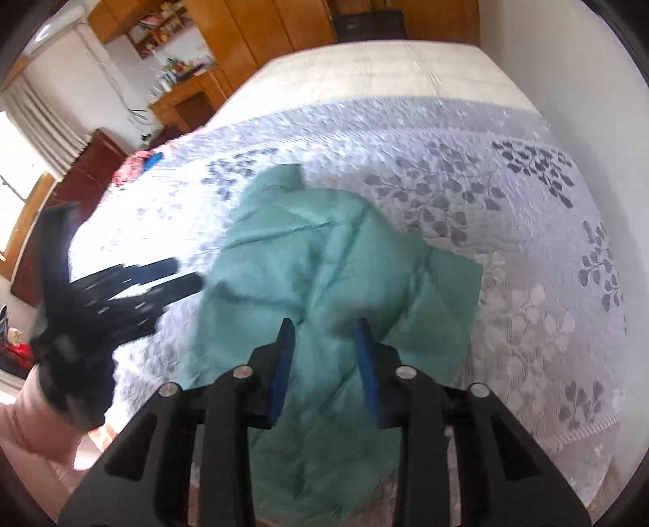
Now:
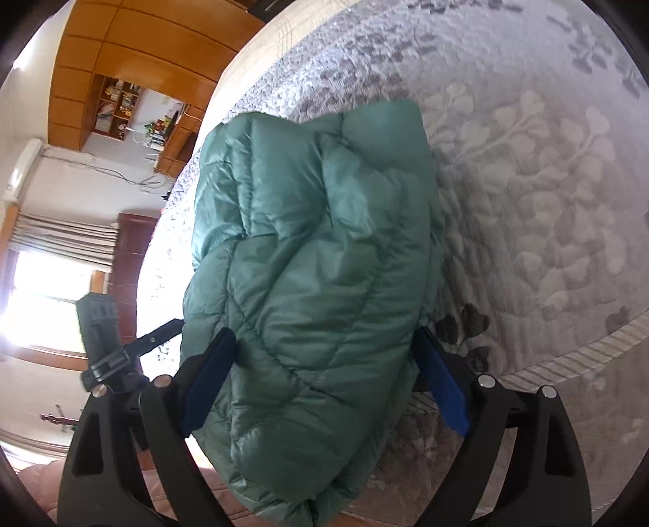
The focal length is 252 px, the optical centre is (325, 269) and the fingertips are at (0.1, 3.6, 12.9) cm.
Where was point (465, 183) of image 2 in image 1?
[475, 334]
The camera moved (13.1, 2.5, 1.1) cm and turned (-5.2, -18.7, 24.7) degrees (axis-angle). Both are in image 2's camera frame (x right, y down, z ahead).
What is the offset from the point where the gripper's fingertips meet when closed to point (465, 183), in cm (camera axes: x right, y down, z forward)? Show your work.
In image 1: (475, 334)
Lens distortion: too large to triangulate
Estimated depth ≈ 15.0 cm
Right of the camera ≈ 9.8 cm
Down from the camera ≈ -6.0 cm
Offset = (right, down, depth) - fingertips = (9.8, -6.0, 15.0) - (0.1, 3.6, 12.9) = (9.7, -9.6, 2.1) cm
Is that point where the fingertips would close? no
